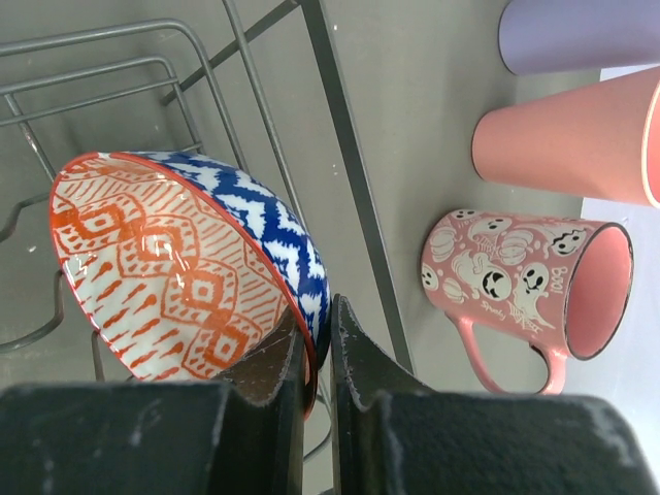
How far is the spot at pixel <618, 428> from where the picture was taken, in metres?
Estimated at 0.034 metres.

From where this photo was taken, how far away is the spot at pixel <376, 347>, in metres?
It's roughly 0.097 metres from the lens.

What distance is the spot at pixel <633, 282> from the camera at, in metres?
0.455 metres.

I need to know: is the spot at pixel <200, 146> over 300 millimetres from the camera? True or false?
False.

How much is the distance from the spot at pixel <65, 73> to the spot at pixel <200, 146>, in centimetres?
Around 6.5 centimetres, point to point.

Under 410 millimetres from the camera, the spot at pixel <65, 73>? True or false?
True.

